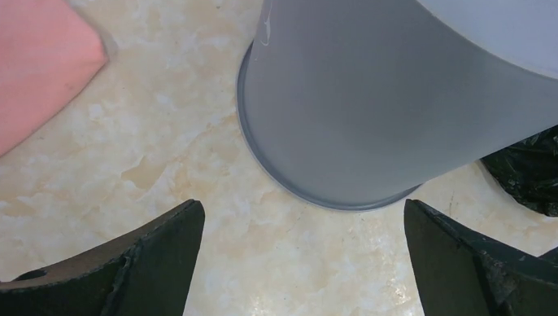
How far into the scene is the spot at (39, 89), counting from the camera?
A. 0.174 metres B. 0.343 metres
B
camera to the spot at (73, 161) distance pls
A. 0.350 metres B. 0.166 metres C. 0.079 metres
A
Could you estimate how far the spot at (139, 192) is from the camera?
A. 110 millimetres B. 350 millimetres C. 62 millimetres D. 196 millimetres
B
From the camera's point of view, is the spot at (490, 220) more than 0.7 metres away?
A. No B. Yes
A
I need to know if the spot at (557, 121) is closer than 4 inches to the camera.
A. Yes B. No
B
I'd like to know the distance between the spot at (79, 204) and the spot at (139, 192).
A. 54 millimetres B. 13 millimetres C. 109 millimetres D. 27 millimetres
A
